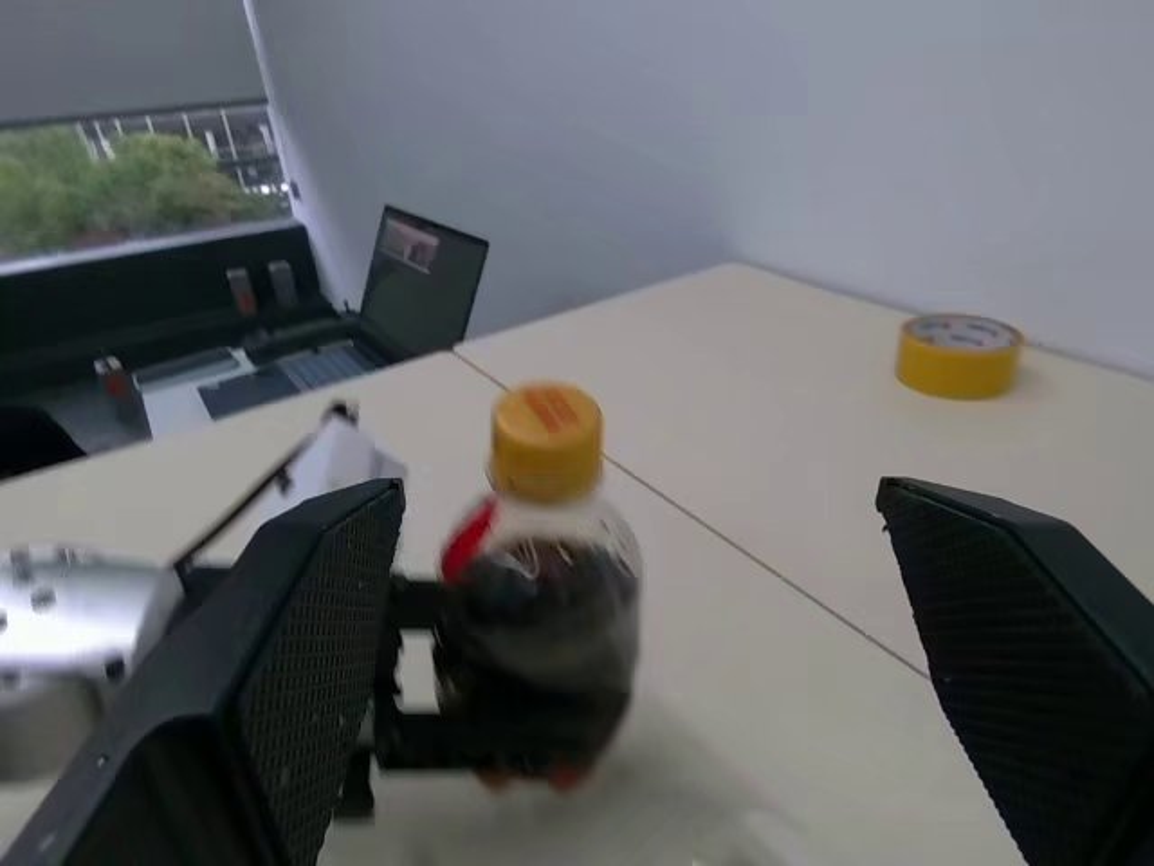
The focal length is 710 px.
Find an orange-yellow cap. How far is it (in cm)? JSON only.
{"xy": [547, 423], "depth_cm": 18.9}
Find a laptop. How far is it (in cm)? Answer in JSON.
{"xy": [426, 269], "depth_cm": 95.7}
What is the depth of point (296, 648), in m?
0.066
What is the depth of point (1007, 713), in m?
0.074
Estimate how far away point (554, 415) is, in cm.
19.2
